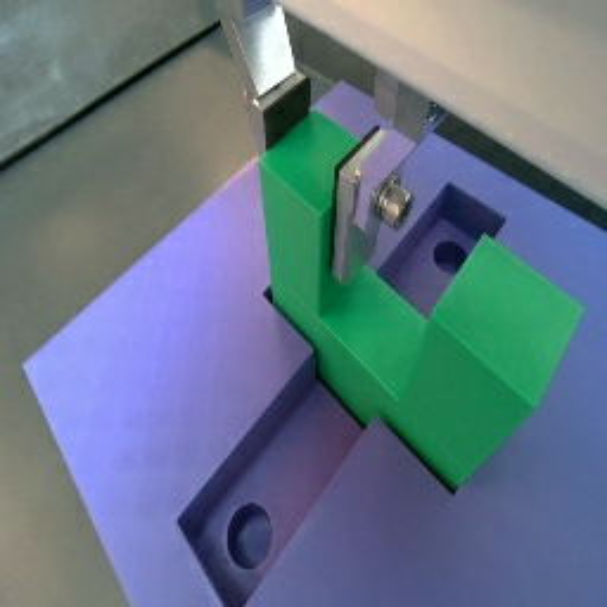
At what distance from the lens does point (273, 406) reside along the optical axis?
0.159 m

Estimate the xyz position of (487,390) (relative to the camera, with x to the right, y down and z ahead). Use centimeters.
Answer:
(5.2, 1.8, 10.1)

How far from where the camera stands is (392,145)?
11.3 centimetres

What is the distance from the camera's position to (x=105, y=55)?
37.8 centimetres

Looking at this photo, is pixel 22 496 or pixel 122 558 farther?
pixel 22 496

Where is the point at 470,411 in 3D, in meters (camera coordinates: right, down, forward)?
(0.052, 0.024, 0.111)

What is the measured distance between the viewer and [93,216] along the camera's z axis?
301 millimetres

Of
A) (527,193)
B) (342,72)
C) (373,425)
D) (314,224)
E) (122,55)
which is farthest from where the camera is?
(122,55)

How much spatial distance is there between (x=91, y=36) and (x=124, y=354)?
325mm

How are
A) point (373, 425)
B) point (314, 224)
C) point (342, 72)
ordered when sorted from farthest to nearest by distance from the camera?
point (342, 72) > point (373, 425) > point (314, 224)

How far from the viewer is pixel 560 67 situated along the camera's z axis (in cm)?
5.6

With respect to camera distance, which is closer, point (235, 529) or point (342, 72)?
point (235, 529)

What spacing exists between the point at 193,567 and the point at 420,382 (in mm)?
93

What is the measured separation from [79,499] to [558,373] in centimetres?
23.8

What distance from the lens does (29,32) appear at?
0.350 m

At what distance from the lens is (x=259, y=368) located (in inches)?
6.44

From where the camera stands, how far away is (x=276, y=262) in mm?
162

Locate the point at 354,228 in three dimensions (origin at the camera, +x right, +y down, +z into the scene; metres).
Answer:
(0.020, -0.019, 0.127)

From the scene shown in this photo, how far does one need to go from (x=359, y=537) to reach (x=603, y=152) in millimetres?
110

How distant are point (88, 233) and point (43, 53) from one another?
0.566ft

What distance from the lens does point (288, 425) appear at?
0.172 m

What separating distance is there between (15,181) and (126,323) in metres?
0.247

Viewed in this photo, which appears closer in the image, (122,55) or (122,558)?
(122,558)
